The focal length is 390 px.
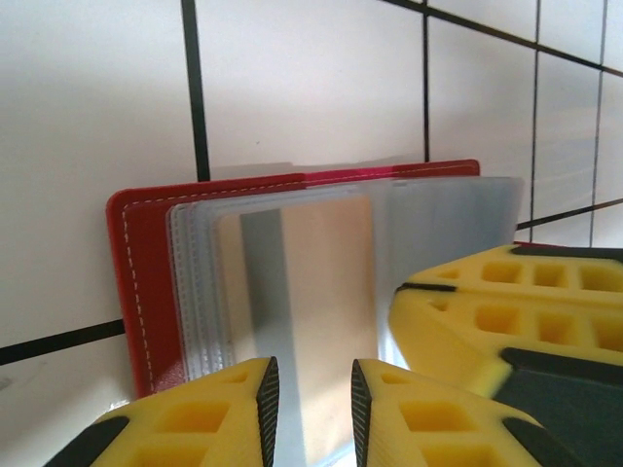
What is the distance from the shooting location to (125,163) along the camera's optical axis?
9.5 cm

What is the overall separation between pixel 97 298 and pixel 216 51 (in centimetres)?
7.3

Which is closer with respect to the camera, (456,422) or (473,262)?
(456,422)

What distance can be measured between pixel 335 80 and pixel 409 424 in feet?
0.35

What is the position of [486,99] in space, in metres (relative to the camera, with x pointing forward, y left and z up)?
(0.188, -0.087, 0.067)

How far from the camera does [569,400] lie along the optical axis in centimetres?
7.9

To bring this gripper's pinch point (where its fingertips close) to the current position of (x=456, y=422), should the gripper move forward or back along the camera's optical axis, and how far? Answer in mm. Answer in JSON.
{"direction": "back", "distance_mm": 25}

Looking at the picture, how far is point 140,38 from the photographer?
0.310ft

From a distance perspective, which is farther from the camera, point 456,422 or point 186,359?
point 186,359

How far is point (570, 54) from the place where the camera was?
0.786ft

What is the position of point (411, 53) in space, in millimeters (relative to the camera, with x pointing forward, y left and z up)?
(153, -41, 73)

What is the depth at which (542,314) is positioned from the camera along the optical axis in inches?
3.71

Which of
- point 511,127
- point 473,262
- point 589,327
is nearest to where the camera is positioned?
point 589,327

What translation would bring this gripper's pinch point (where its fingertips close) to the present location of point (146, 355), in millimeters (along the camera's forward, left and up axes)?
(5, 43, 3)

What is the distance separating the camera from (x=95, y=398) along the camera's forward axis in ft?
0.32

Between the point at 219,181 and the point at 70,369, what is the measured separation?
60 mm

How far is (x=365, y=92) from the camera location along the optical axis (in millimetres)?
140

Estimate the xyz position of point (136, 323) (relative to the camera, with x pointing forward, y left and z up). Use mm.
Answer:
(96, 44, -22)

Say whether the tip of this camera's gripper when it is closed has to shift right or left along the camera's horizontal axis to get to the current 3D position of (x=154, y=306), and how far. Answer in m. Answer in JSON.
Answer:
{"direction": "left", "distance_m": 0.041}

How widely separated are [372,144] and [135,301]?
0.10 metres

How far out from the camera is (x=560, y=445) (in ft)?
0.18

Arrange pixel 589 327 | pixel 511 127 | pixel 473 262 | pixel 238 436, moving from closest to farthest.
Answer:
1. pixel 238 436
2. pixel 589 327
3. pixel 473 262
4. pixel 511 127

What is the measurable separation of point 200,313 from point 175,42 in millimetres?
72

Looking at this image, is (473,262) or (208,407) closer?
(208,407)

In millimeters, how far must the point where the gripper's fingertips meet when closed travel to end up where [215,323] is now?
29

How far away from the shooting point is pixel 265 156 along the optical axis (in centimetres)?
11.8

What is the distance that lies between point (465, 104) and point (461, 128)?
0.46 inches
